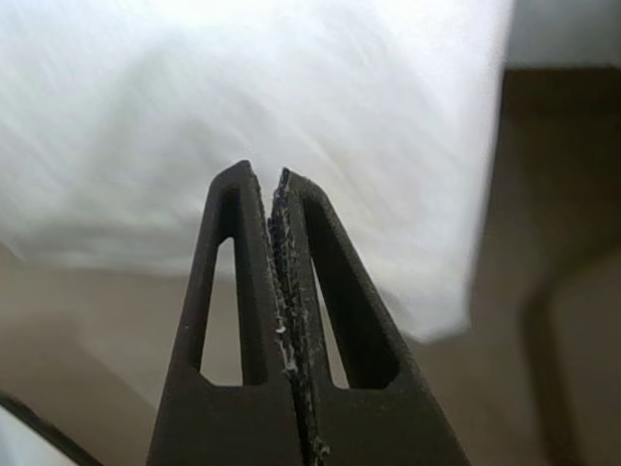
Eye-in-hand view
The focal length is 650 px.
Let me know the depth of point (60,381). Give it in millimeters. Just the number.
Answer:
773
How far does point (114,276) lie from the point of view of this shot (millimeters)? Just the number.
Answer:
814
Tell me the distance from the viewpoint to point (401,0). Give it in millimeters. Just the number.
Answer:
341
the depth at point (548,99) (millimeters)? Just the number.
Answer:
944
